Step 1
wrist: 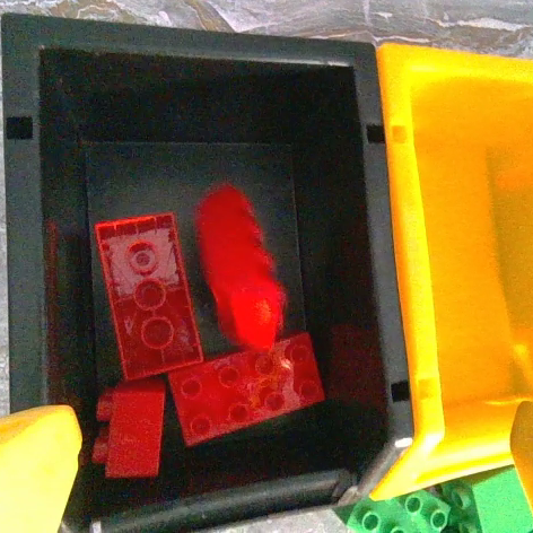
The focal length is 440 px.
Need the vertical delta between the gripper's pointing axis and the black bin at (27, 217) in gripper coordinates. up: 3.0 cm
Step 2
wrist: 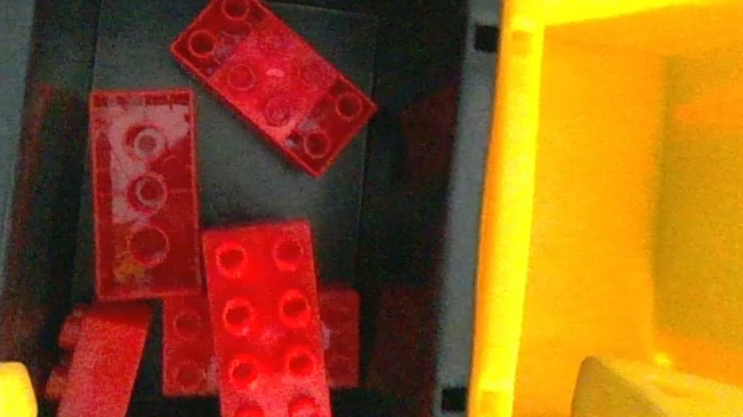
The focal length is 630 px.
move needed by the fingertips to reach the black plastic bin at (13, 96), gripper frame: left: 6.4 cm, then up: 2.5 cm, then forward: 6.1 cm
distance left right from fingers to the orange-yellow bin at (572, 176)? right: 10.5 cm
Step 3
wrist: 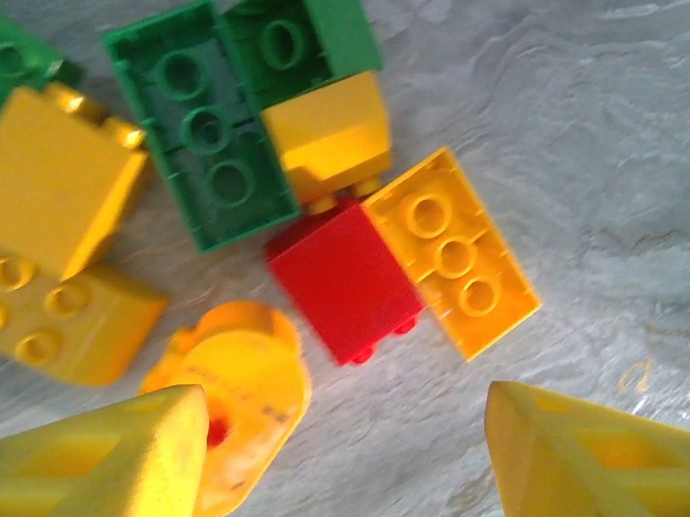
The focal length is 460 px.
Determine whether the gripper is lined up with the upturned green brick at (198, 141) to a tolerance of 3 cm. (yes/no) no
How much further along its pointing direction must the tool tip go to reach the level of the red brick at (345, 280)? approx. 4.4 cm
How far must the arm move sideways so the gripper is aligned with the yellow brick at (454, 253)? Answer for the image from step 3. right: 3.5 cm
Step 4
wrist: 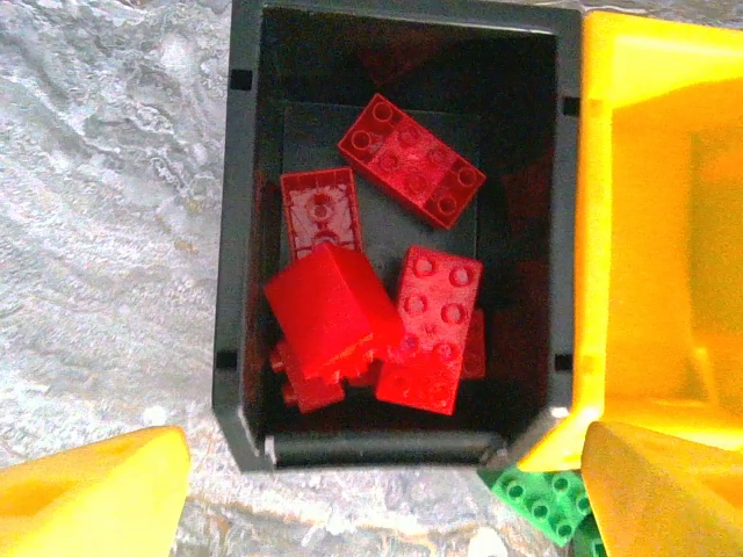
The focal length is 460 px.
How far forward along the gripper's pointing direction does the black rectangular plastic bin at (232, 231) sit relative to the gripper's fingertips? approx. 6.8 cm
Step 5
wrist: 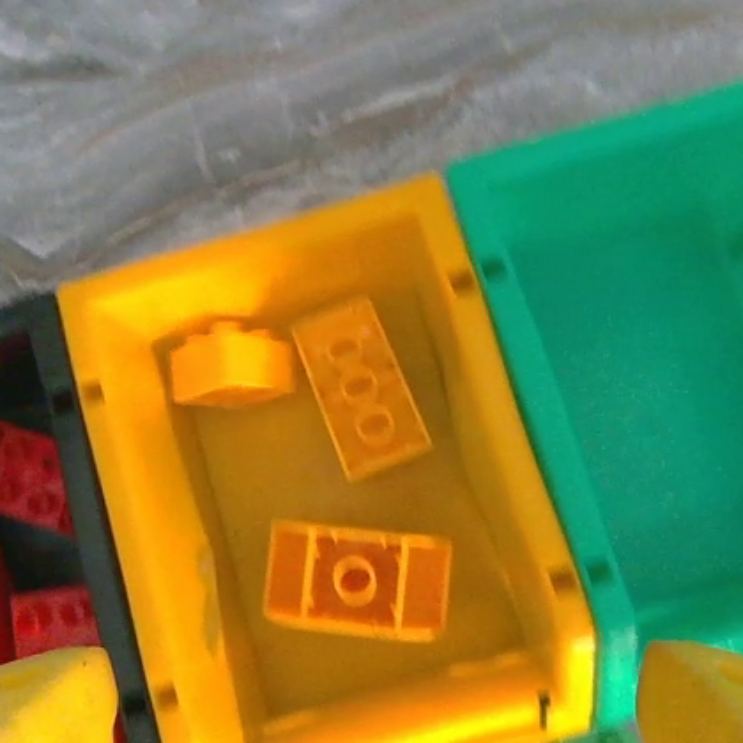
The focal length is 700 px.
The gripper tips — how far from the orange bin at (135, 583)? approx. 12.2 cm
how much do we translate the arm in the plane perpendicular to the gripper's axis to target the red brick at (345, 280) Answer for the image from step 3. right: 0.0 cm, then up: 0.4 cm
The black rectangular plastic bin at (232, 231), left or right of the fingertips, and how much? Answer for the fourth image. left: 4.8 cm
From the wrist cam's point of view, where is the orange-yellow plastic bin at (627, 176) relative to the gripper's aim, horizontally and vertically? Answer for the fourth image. right: 12.9 cm, then up: 1.8 cm
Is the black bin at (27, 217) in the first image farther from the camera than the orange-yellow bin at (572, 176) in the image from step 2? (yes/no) no
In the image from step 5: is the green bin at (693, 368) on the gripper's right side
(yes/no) yes
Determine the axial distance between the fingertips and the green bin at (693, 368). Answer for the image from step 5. approx. 18.3 cm
